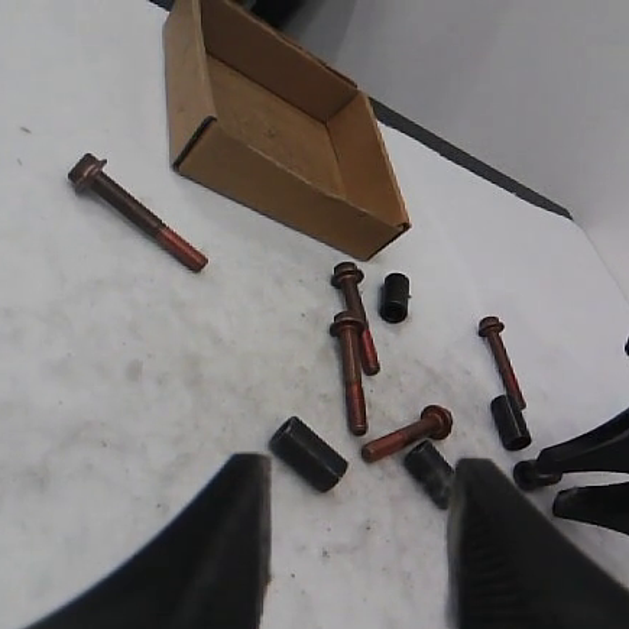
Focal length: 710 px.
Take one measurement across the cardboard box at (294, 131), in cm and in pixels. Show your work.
Real span ~ 16.5 cm
Edges: (165, 67), (397, 183)
Apparent span = sqrt((397 - 165)**2 + (183 - 67)**2) = 259 px
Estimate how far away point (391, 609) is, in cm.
30.9
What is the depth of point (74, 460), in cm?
25.1
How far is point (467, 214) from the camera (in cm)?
67.2
